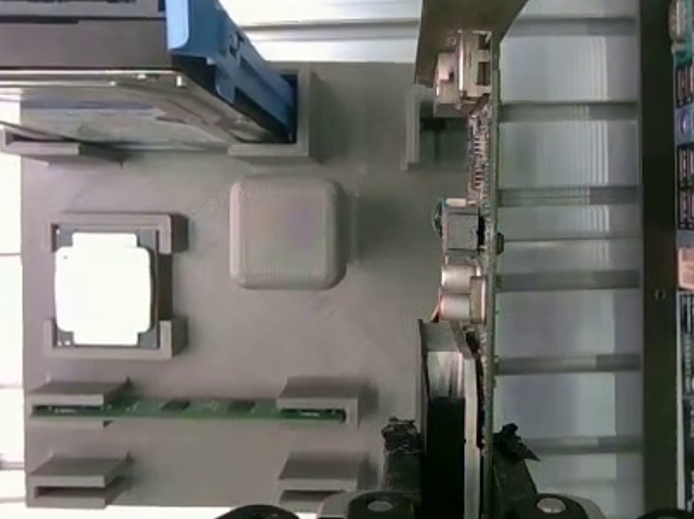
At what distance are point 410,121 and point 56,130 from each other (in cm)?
13.5

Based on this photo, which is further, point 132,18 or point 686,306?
point 686,306

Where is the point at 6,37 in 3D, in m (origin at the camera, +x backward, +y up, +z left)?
(-0.172, 0.054, 0.082)

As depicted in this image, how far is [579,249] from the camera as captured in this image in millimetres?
313

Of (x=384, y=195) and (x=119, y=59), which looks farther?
(x=384, y=195)

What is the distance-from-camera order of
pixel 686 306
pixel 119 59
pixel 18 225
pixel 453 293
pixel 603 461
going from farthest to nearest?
1. pixel 18 225
2. pixel 603 461
3. pixel 686 306
4. pixel 119 59
5. pixel 453 293

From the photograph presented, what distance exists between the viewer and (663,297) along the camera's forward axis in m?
0.293

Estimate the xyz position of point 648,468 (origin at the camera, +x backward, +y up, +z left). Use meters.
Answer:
(-0.300, -0.096, -0.138)

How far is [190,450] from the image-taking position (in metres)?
0.330

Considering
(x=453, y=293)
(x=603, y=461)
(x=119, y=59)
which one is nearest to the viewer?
(x=453, y=293)

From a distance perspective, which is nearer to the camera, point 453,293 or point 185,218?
point 453,293

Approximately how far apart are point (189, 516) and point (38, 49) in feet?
0.793

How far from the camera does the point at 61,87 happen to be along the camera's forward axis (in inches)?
7.09

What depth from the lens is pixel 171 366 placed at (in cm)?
33.0

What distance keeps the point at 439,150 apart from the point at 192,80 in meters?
0.150

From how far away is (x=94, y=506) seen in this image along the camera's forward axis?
31.1cm

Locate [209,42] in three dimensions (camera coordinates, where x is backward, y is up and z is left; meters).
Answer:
(-0.167, 0.052, 0.033)

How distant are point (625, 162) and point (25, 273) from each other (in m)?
0.286

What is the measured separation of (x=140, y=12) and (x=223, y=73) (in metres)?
0.026

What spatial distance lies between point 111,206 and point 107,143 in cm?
3.8

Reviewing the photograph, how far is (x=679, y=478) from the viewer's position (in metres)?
0.297

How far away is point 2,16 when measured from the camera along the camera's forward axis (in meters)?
0.172

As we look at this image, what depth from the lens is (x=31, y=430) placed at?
33.6cm
